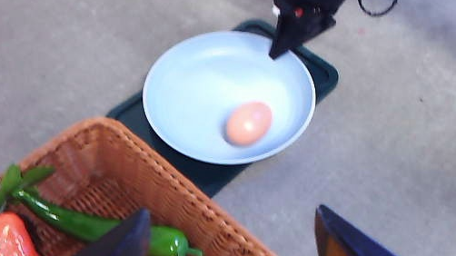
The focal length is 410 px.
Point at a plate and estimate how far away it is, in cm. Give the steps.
Position in the image: (213, 73)
Endpoints: (143, 97), (314, 97)
Span in the image = 314 - 143 = 171 px
Real span ≈ 20.4 cm
Depth = focal length * real span / span in the image = 410 * 20.4 / 171 = 48.9 cm
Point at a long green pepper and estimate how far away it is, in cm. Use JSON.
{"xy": [169, 243], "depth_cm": 36.1}
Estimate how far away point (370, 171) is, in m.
0.465
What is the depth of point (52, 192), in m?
0.409
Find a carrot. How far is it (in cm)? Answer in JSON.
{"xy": [4, 241], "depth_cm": 34.1}
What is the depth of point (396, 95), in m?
0.531
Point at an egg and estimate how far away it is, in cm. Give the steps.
Position in the image: (248, 125)
Endpoints: (226, 123), (271, 123)
Span in the image = 271 - 226 = 45 px
Real span ≈ 5.1 cm
Depth = focal length * real span / span in the image = 410 * 5.1 / 45 = 46.5 cm
